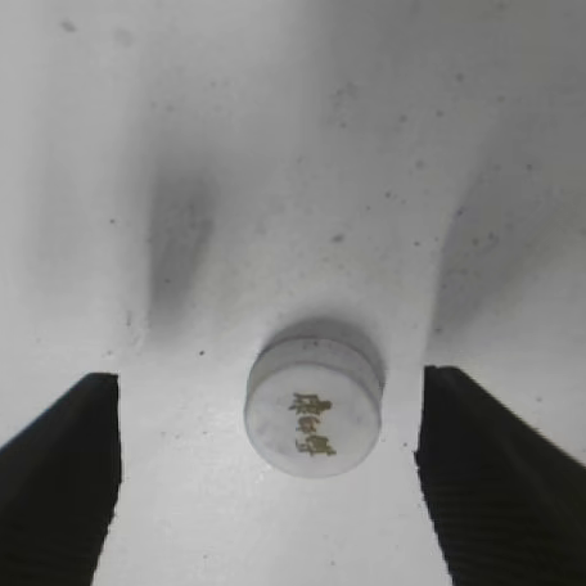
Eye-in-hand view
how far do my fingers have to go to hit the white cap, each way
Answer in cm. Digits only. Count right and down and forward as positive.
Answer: 1, 0, 1
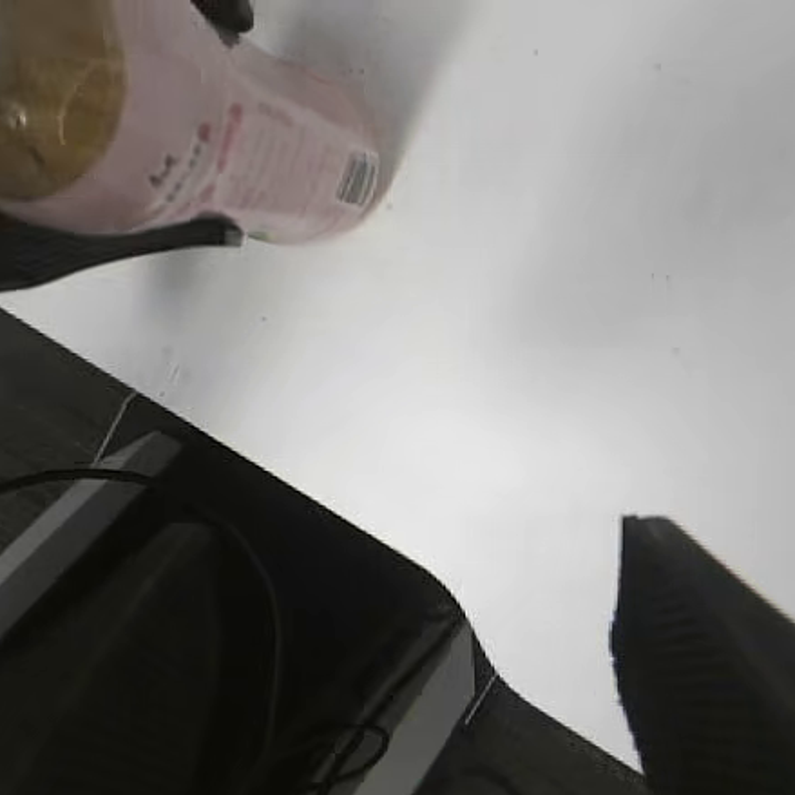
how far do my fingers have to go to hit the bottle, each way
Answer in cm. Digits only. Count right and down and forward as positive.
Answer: -6, -5, 9
